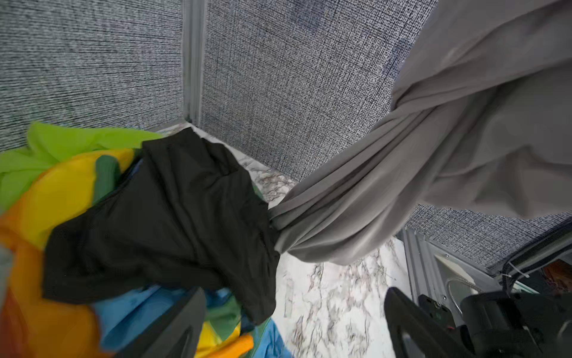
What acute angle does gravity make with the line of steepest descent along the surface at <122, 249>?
54 degrees
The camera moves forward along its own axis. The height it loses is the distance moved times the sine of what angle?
36 degrees
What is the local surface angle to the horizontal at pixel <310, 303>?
0 degrees
